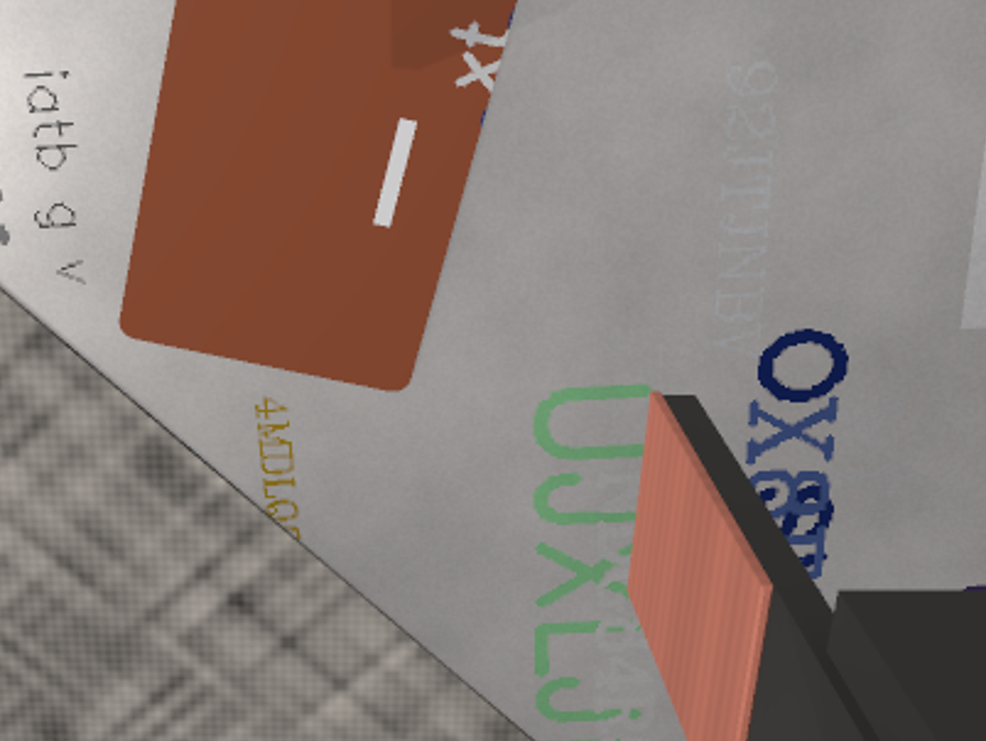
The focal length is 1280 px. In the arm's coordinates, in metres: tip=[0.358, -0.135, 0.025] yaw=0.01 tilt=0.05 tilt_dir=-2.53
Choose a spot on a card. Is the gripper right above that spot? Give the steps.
Card: pixel (317, 121)
Where the gripper would land: (255, 179)
Error right in the picture ~ 0.010 m
Error up in the picture ~ 0.010 m
Picture right, in the arm's axes = (cos(yaw), sin(yaw)) = (cos(0.01), sin(0.01)) = (1.000, 0.010)
Picture up, in the arm's axes = (-sin(yaw), cos(yaw)) = (-0.010, 1.000)
Move = error right * picture right + error up * picture up = 0.010 * (1.000, 0.010) + 0.010 * (-0.010, 1.000) = (0.010, 0.010) m
Goal = tip + move = (0.358, -0.135) + (0.010, 0.010) = (0.368, -0.125) m
Distance to move = sqrt(0.010**2 + 0.010**2) = 0.014 m
Lined up (within 0.02 m)? 0.014 < 0.02, so yes
